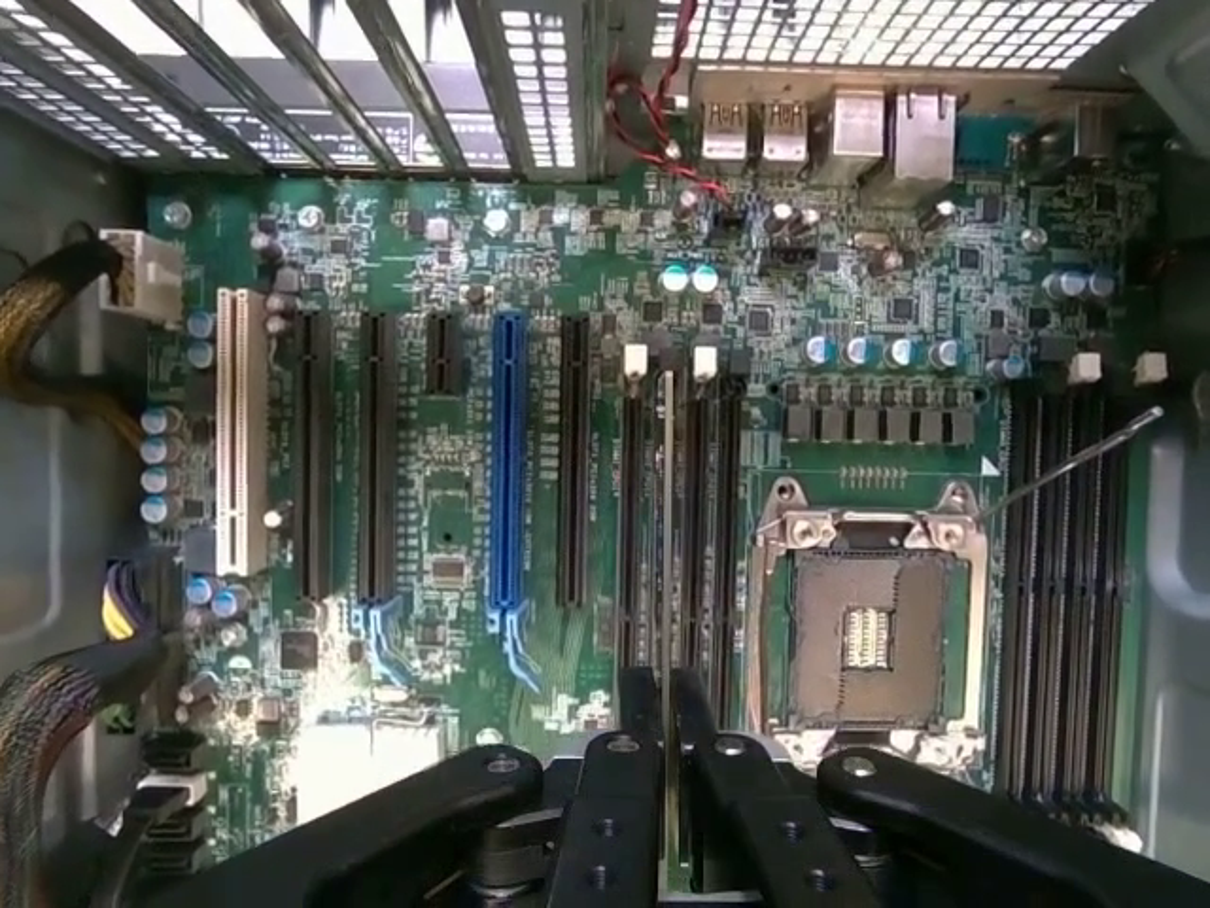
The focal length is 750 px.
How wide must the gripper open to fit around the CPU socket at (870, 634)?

About 7.7 centimetres.

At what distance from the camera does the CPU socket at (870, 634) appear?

About 23.8 centimetres.

